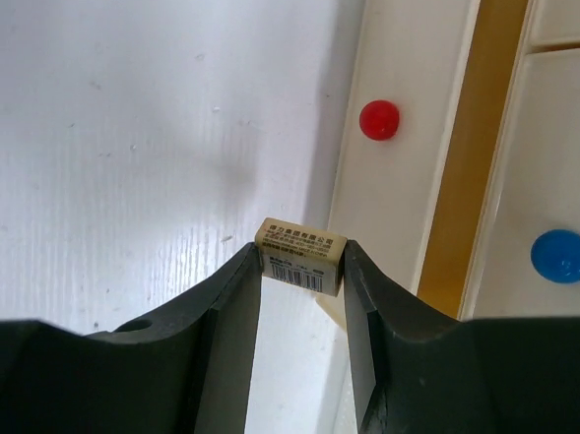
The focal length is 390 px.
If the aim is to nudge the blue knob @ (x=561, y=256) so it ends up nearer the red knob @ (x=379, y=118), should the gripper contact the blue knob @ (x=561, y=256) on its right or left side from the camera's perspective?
Right.
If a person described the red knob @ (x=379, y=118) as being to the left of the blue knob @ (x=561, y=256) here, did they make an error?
No.
